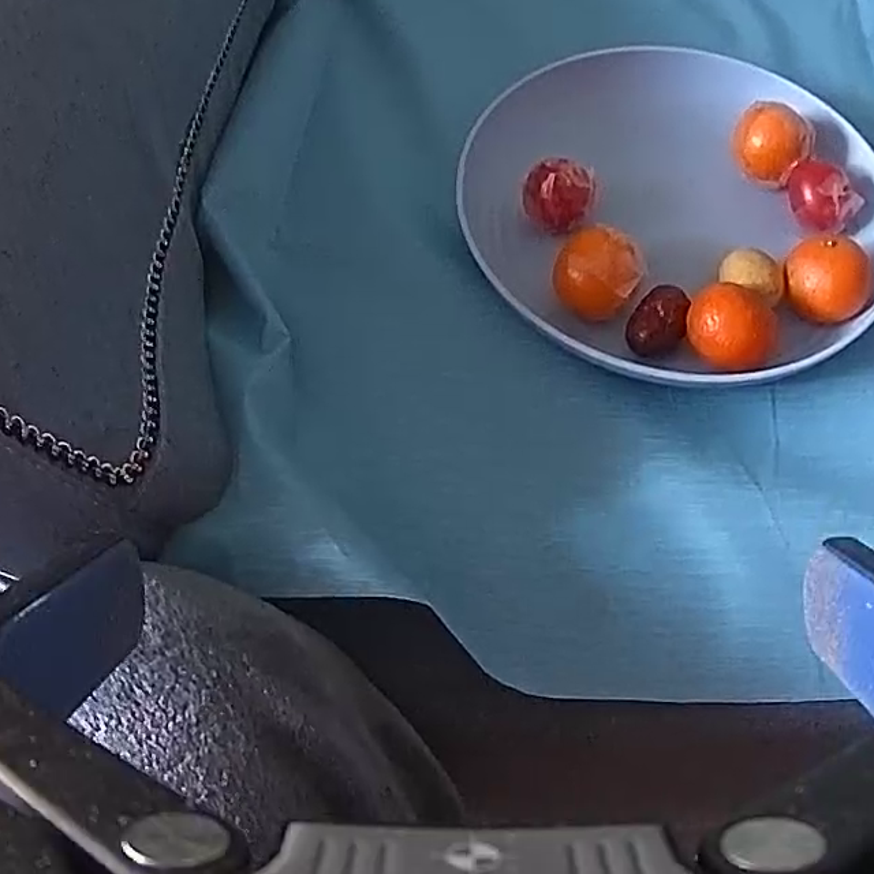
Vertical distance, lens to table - 0.34m
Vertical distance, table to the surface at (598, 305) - 0.02m
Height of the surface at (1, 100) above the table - 0.14m
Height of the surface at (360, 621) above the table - 0.02m
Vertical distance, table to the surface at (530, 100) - 0.02m
